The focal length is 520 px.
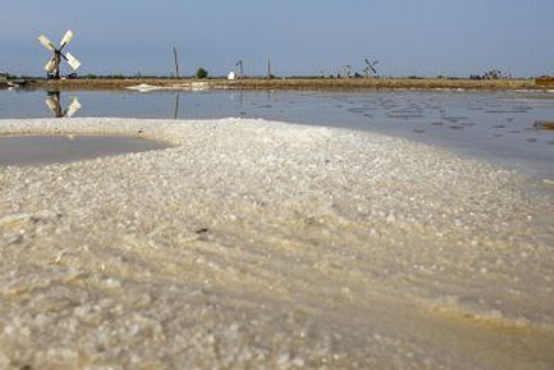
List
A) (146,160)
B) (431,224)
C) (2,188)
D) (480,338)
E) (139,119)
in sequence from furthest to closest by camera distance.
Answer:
1. (139,119)
2. (146,160)
3. (2,188)
4. (431,224)
5. (480,338)

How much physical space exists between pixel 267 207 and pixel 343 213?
78 cm

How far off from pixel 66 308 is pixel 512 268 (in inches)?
130

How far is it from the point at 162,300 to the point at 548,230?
3774mm

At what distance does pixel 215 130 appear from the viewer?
13.8 m

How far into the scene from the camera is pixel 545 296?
12.4 feet

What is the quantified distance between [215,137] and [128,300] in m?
9.24

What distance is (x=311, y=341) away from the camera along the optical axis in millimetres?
2941

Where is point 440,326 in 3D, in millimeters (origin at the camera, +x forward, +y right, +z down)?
(3315, 952, 847)

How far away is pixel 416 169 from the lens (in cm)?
802

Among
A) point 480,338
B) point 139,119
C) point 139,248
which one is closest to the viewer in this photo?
point 480,338

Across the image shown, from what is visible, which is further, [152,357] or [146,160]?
[146,160]

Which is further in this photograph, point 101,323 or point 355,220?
point 355,220

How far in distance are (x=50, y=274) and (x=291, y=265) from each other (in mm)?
1837

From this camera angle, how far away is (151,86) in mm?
60687

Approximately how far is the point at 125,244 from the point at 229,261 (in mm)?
932

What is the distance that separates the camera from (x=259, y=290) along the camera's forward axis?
12.2 ft

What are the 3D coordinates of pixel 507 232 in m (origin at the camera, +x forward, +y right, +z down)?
(5.17, 2.07, 0.43)

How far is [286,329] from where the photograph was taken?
121 inches

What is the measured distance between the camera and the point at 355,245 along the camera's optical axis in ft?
15.4

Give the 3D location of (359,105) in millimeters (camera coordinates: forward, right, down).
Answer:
(27234, 4010, -3990)

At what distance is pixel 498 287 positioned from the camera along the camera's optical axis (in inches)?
155

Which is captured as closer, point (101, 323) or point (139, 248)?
point (101, 323)
